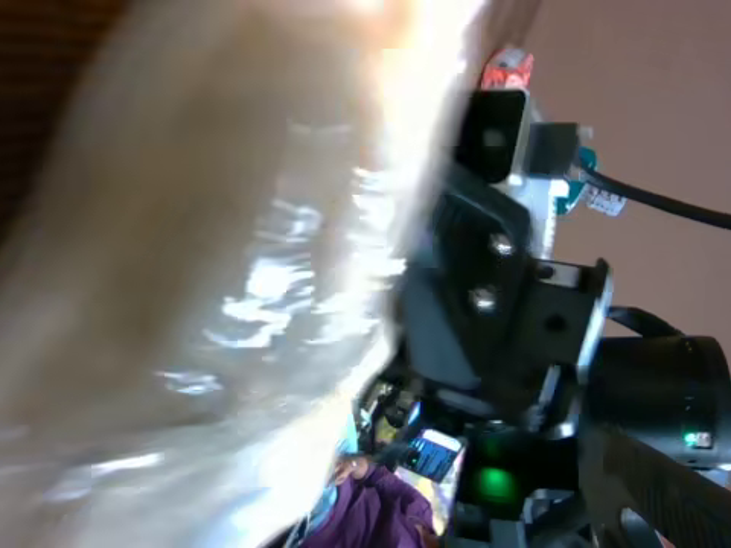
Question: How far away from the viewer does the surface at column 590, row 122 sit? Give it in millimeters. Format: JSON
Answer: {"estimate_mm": 667}

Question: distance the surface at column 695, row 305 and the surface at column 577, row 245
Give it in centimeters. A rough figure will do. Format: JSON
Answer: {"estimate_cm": 17}

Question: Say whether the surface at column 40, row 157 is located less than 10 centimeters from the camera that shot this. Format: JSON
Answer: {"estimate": true}

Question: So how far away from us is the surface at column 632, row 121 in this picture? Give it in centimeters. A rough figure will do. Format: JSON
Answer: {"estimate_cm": 65}

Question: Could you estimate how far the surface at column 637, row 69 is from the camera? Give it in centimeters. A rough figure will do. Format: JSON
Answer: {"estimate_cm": 63}

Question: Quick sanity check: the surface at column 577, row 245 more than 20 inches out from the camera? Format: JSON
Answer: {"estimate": true}

